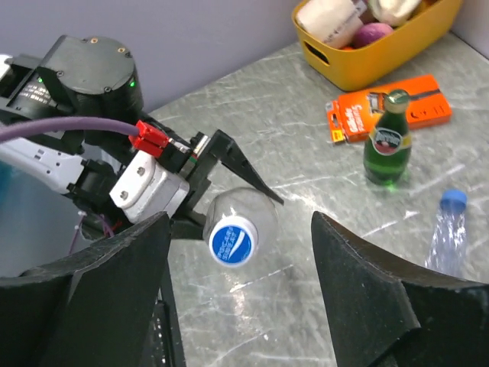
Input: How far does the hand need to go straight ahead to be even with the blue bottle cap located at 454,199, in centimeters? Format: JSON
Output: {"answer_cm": 18.3}
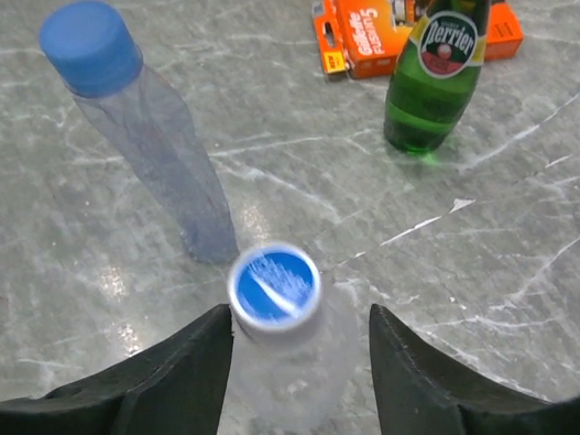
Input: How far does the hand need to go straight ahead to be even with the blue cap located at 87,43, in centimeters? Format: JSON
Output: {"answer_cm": 8.4}
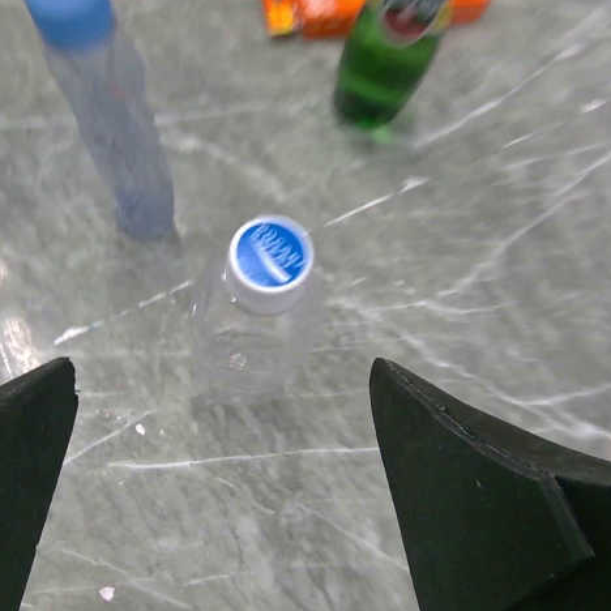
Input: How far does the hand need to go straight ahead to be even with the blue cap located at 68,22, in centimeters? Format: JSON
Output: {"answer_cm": 13.1}
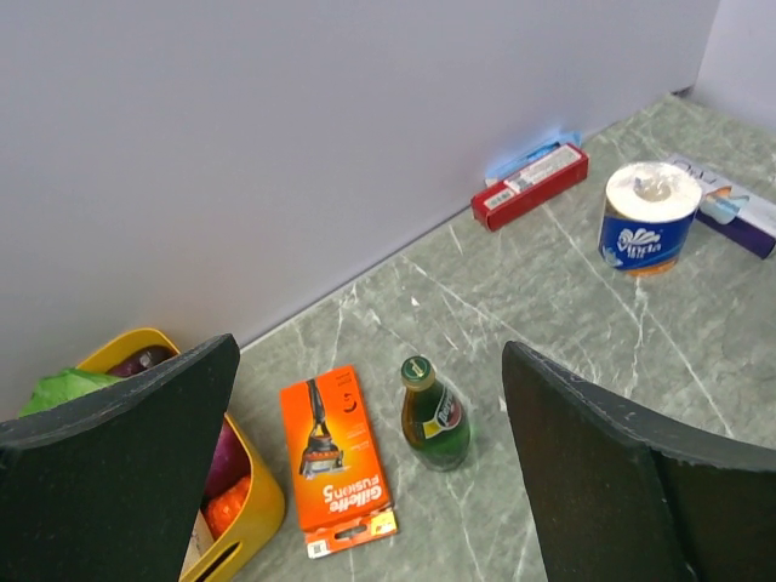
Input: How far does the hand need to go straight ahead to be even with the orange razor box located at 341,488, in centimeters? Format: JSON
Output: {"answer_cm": 8.4}
